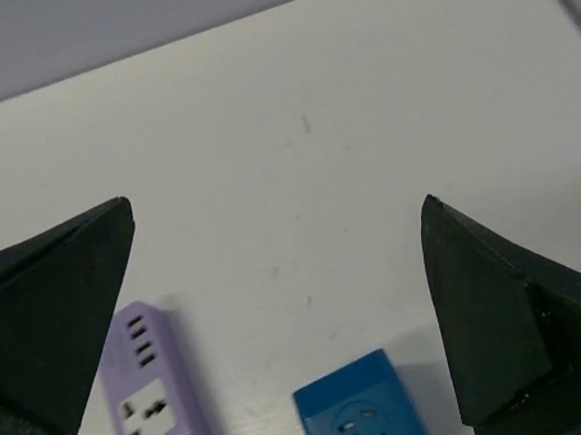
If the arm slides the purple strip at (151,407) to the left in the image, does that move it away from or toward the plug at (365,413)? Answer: Away from.
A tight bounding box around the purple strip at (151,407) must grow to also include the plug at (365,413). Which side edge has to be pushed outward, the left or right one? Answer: Right.
